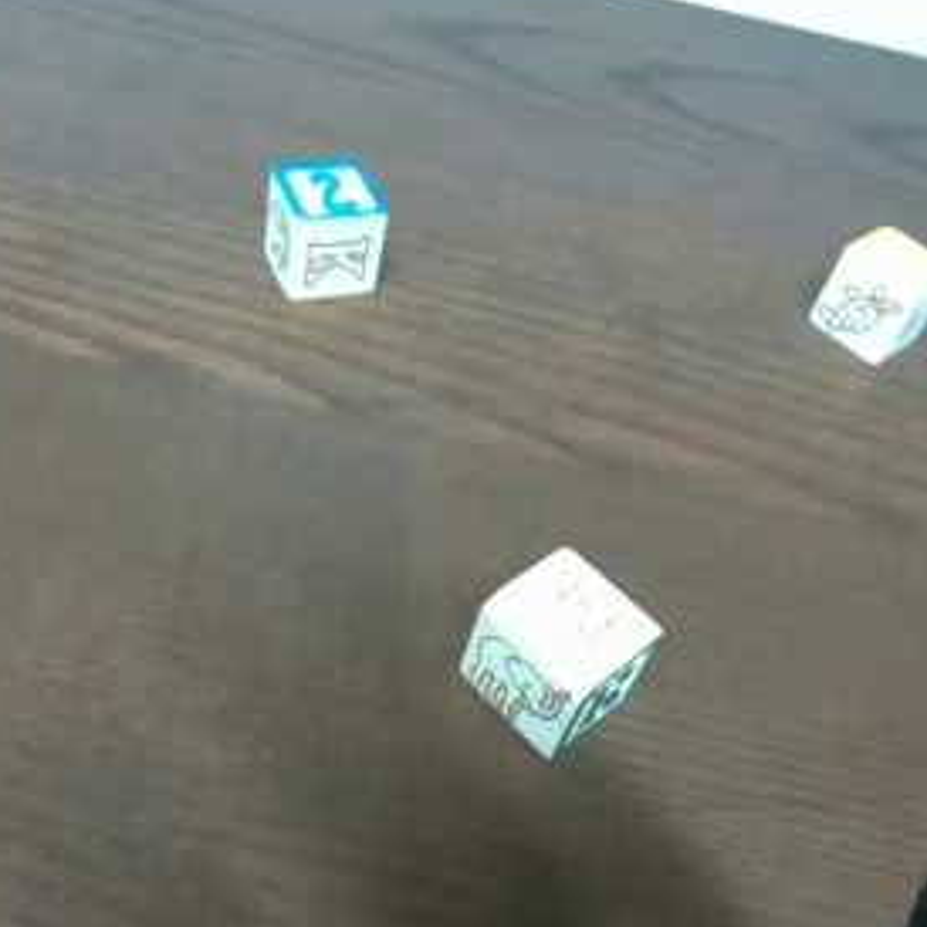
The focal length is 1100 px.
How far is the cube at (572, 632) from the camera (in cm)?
24.7
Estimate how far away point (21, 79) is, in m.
0.404
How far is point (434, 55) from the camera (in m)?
0.465
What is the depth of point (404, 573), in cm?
28.0
